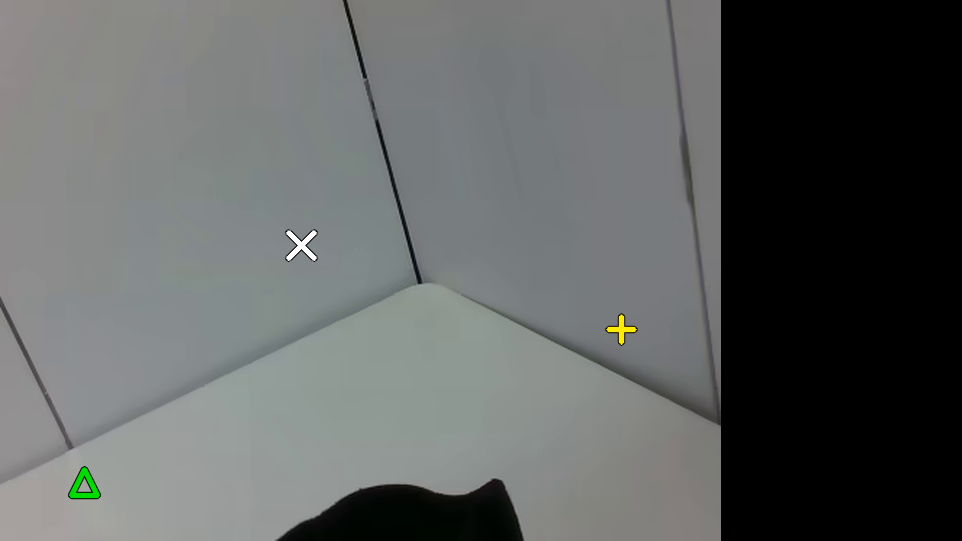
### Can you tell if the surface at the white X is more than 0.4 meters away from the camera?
Yes.

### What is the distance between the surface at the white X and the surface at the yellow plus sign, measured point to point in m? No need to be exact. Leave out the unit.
0.34

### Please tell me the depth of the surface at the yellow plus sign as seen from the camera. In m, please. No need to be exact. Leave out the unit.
0.70

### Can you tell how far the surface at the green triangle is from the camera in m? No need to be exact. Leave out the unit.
0.78

